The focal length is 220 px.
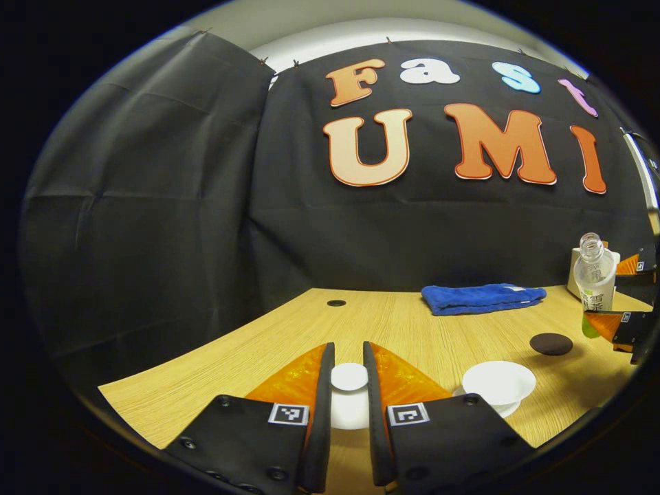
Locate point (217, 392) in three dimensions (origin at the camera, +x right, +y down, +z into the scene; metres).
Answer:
(-0.168, 0.234, 0.220)

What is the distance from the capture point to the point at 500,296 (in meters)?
0.472

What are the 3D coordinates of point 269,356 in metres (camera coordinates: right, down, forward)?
(-0.115, 0.224, 0.346)

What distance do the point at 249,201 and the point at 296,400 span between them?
0.936 meters

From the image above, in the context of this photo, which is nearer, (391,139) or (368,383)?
(368,383)

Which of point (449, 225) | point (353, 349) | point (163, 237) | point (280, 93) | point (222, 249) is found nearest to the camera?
point (353, 349)

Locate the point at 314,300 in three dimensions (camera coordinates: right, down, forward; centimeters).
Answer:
(-5.3, 19.9, 70.4)

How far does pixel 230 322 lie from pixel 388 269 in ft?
1.970

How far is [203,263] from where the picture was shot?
2.063 feet

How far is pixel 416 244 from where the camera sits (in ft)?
2.191

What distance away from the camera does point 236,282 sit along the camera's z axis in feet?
2.497

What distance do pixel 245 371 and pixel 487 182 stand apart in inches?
32.35

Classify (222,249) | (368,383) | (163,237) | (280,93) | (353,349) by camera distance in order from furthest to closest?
(280,93)
(222,249)
(163,237)
(353,349)
(368,383)

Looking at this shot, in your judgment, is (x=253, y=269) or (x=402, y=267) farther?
(x=253, y=269)

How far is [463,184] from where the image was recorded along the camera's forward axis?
57.1 cm

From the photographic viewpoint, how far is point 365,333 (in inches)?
17.65

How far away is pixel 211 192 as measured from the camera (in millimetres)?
662

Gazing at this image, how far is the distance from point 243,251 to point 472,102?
1083mm

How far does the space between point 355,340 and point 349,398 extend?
1.176ft

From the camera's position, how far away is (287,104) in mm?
831

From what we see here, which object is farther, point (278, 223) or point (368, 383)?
point (278, 223)

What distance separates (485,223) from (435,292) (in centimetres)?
29.6

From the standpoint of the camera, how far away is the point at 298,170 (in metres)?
0.824
